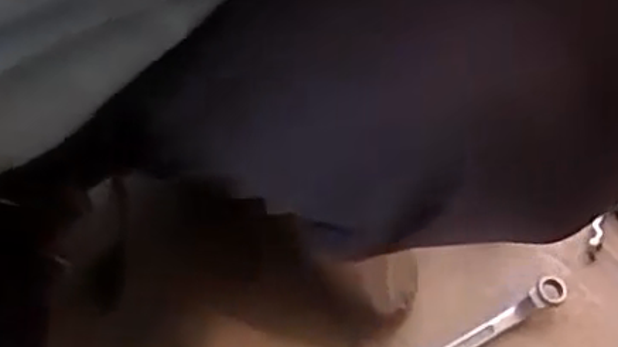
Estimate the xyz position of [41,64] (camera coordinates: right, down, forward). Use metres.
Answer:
(-0.097, -0.040, 0.328)

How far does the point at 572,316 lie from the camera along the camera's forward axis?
0.671 meters

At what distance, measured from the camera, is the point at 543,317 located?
67.4cm

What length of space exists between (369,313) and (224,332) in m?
0.110

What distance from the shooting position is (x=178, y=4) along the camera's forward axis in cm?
33.7

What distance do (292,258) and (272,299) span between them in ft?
0.116

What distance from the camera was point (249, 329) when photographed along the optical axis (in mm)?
663

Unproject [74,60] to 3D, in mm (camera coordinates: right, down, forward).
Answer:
(-87, -42, 334)

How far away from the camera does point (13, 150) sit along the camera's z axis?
377mm

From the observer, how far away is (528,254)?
2.302 ft

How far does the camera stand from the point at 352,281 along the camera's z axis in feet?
2.093

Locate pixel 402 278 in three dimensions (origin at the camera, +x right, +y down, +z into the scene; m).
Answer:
(0.070, 0.079, 0.656)

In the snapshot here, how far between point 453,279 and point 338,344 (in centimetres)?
10.8

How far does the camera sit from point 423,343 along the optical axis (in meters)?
0.660

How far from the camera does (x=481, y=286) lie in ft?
2.269
